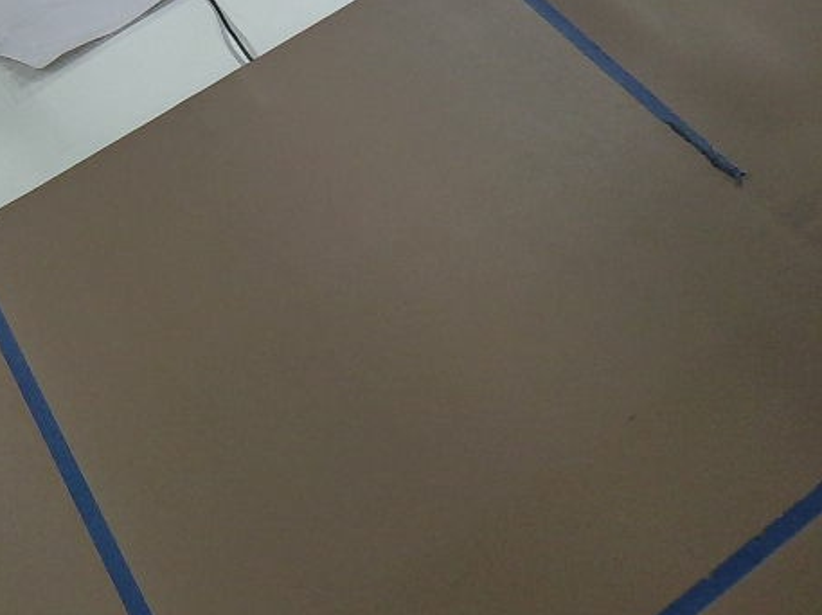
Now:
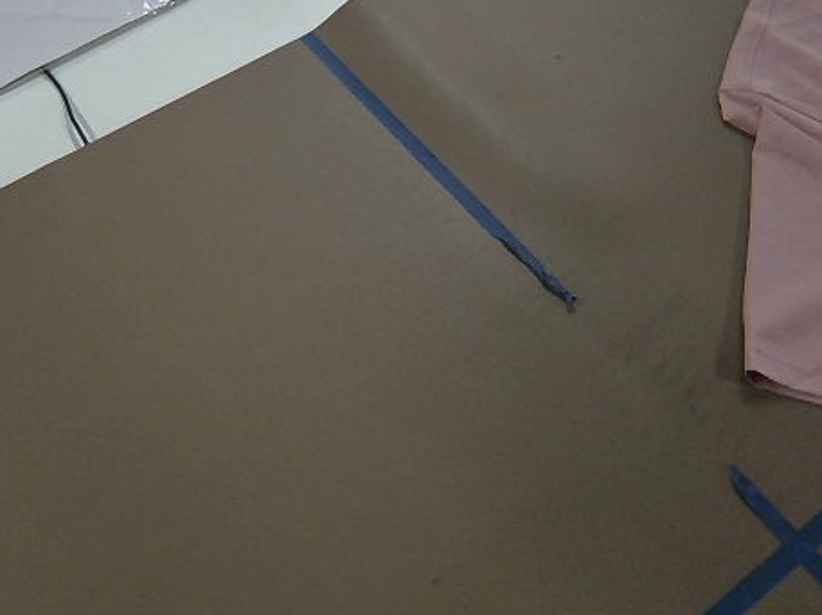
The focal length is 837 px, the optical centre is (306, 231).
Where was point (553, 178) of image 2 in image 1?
[715, 65]
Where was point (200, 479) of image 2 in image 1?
[412, 337]
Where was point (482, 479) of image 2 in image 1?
[667, 333]
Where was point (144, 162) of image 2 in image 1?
[326, 64]
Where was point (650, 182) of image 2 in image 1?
[809, 65]
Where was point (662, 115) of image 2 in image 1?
[819, 1]
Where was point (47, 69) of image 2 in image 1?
out of view
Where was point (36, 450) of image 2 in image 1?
[265, 316]
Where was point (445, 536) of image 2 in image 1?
[636, 381]
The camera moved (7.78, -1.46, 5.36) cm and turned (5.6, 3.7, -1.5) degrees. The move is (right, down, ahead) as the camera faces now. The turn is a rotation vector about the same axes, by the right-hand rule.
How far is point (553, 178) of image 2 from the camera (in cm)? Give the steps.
Same point in image 1: (715, 65)
Lens distortion: small
Corrected for the turn = (715, 65) rotated by (-5.6, -3.7, 1.5) degrees = (648, 162)
Disparity in x = 648 − 553 = 95 px
Pixels from centre = 648 − 306 = 342 px
Depth = (focal length × move right − pixels from centre × move ahead) / disparity = (837 × 7.78 − 342 × 5.36) / 95 = (6511.86 − 1833.12) / 95 = 4678.74 / 95 = 49.2 cm
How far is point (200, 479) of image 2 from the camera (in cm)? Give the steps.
Same point in image 1: (412, 337)
Lens distortion: small
Corrected for the turn = (412, 337) rotated by (-5.6, -3.7, 1.5) degrees = (355, 423)
Disparity in x = 355 − 200 = 155 px
Pixels from centre = 355 − 306 = 49 px
Depth = (focal length × move right − pixels from centre × move ahead) / disparity = (837 × 7.78 − 49 × 5.36) / 155 = (6511.86 − 262.64) / 155 = 6249.22 / 155 = 40.3 cm
